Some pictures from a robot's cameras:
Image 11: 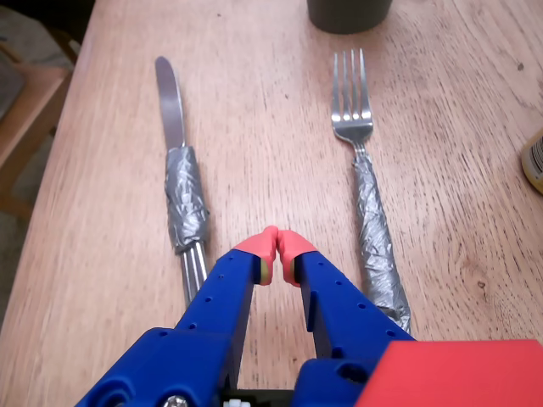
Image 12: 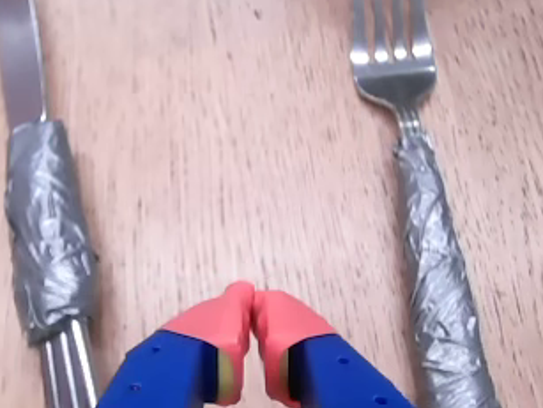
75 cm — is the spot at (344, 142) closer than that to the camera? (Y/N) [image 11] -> Y
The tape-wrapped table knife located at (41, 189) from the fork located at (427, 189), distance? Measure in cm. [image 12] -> About 10 cm, straight-line.
